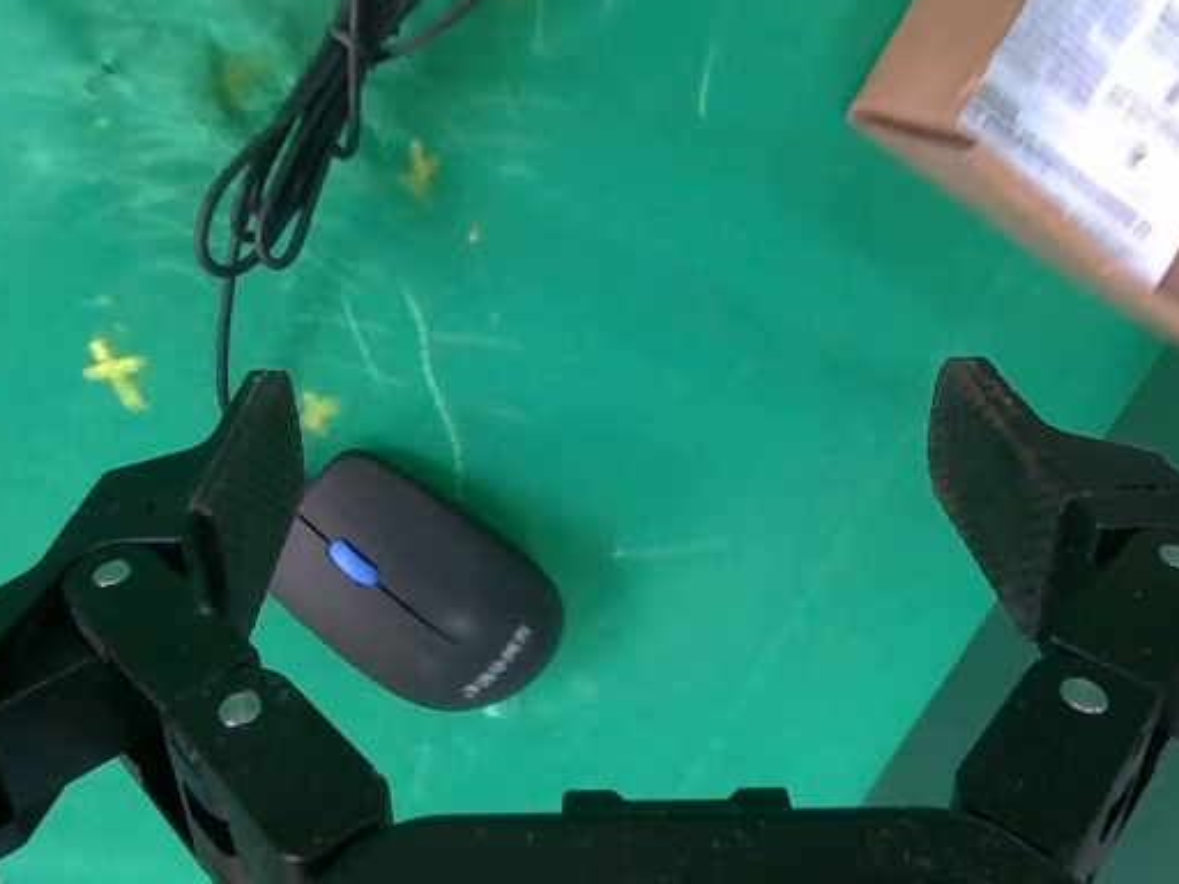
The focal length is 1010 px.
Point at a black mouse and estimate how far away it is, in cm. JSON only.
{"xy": [415, 581], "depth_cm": 31.8}
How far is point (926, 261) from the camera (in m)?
0.366
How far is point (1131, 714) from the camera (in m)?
0.079
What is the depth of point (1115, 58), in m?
0.361
